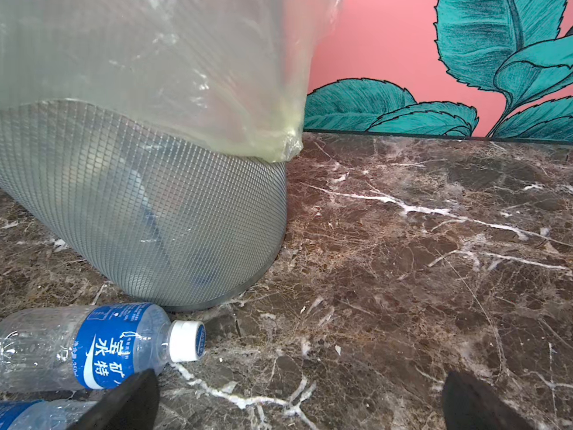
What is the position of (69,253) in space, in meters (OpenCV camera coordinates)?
(-0.264, 0.043, 0.368)

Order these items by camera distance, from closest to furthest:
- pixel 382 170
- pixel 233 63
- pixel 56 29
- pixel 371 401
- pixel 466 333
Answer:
pixel 56 29, pixel 233 63, pixel 371 401, pixel 466 333, pixel 382 170

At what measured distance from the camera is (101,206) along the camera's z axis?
18.5cm

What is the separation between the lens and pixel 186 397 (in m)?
0.26

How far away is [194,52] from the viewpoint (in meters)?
0.13

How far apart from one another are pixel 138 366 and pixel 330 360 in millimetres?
161

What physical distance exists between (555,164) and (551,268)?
0.603ft

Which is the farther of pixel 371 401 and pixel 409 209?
pixel 409 209

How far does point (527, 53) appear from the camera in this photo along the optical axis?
0.40m

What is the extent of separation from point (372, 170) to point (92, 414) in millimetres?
403

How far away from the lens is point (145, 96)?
0.422ft

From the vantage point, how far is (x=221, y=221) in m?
0.24

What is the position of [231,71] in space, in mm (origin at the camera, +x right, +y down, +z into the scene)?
(-26, -64, 142)

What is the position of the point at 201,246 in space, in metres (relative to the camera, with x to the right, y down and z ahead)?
(-0.069, 0.024, 0.244)

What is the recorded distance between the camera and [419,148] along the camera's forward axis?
443mm

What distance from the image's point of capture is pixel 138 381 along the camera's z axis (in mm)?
88

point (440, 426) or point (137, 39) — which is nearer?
point (137, 39)

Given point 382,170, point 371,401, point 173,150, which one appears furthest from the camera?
point 382,170

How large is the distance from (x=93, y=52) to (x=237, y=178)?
0.12 meters

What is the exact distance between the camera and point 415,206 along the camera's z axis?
0.37 meters

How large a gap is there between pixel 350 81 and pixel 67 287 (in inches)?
18.07

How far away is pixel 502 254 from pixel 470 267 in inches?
1.74

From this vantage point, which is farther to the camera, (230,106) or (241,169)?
(241,169)
